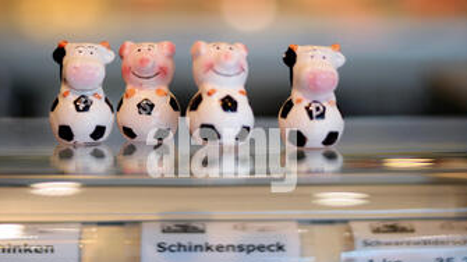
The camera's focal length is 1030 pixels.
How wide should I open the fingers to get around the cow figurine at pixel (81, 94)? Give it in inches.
Approximately 1.0 in

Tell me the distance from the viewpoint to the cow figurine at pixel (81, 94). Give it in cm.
Approximately 54.3 cm

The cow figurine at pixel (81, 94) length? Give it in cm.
Approximately 5.2 cm

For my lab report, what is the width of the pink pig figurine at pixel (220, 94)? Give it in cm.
Approximately 2.6 cm

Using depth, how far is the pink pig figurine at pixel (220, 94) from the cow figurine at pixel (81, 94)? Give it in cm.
Approximately 7.5 cm

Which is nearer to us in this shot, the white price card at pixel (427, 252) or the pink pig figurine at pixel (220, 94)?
The white price card

